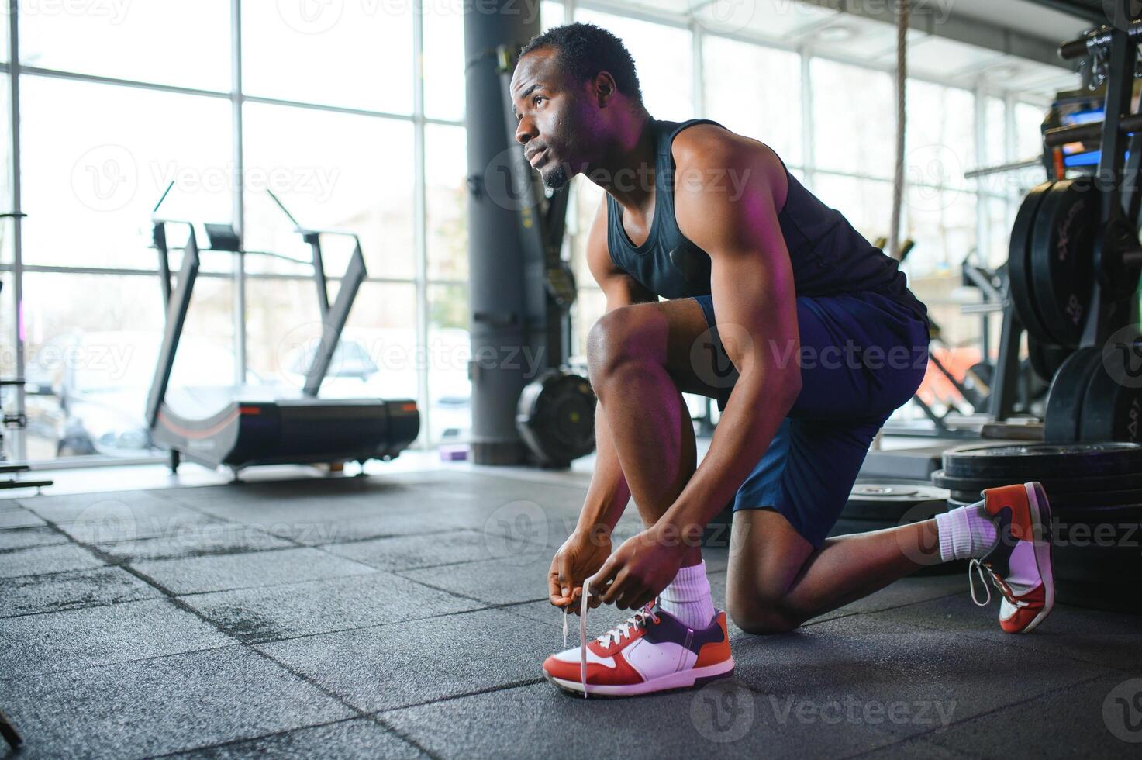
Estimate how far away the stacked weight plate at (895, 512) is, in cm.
216.4
